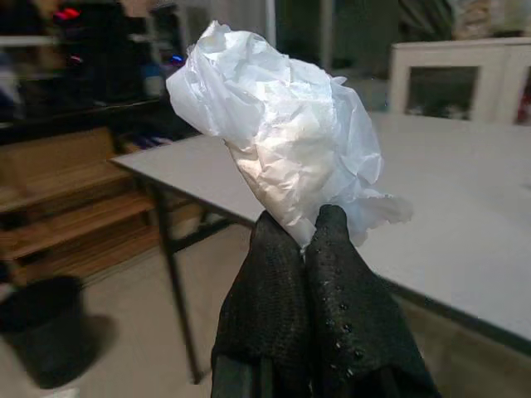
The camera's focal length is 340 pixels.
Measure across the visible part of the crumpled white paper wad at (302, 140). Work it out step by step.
Physical size ≈ 7.9 cm
Edge pixels: (203, 33), (380, 224)
Size in pixels = √((380 - 203)² + (224 - 33)²) = 260 px
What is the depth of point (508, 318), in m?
0.256
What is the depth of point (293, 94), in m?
0.092
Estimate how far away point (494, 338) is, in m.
0.247
